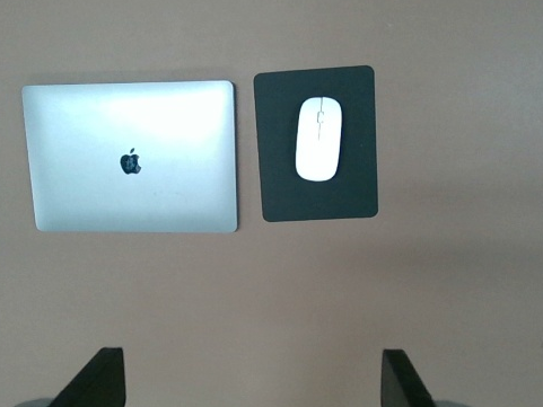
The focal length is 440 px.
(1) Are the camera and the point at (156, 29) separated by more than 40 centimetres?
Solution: Yes.
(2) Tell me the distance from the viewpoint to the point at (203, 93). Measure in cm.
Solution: About 60.1 centimetres.
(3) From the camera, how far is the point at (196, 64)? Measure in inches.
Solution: About 23.8 inches.
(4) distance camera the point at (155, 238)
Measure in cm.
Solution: About 65.0 centimetres.
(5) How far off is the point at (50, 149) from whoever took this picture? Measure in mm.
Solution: About 638 millimetres.
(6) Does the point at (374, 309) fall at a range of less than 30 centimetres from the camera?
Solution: No.
